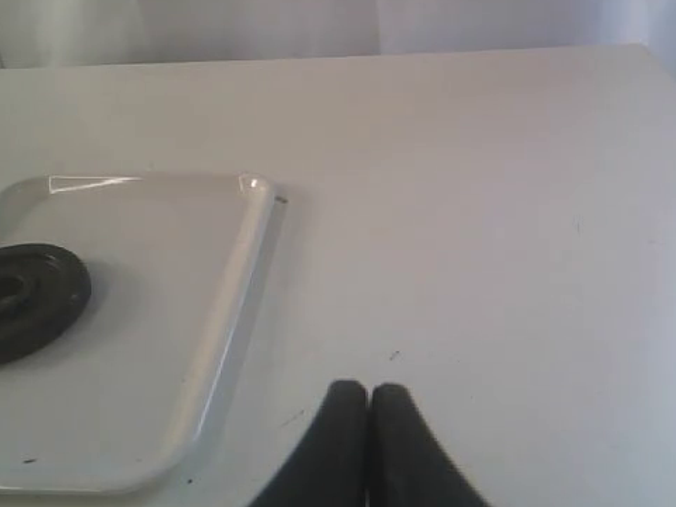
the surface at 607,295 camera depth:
37.1 cm
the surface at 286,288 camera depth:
40.3 cm
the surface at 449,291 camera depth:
38.6 cm
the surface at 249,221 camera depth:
46.6 cm
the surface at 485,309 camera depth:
37.1 cm
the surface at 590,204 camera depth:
44.4 cm
